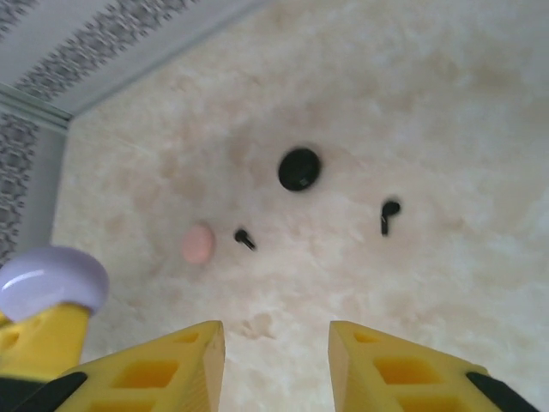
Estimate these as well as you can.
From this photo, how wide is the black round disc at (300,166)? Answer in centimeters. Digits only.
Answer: 4.8
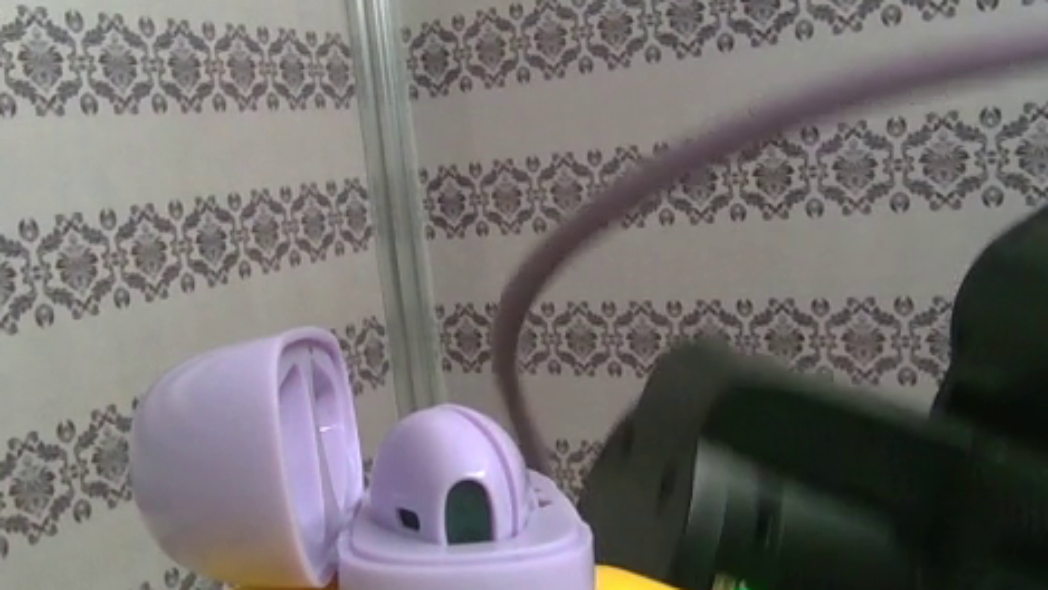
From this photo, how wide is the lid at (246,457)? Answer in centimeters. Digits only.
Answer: 2.1
